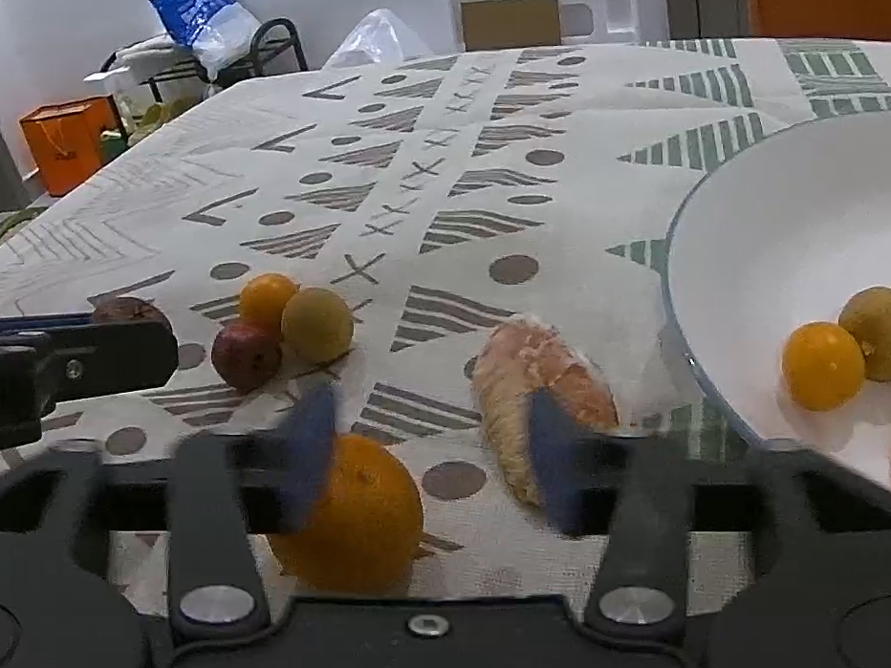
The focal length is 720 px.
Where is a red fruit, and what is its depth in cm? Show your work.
Position in the image: (247, 352)
Edge pixels: (220, 330), (270, 380)
Apparent size = sqrt((270 - 220)^2 + (380 - 330)^2) = 71 px
True size: about 2.5 cm
Depth = focal length * true size / apparent size = 720 * 2.5 / 71 = 25.4 cm
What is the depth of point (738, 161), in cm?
23.5
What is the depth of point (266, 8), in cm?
190.4
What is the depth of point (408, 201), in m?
0.33
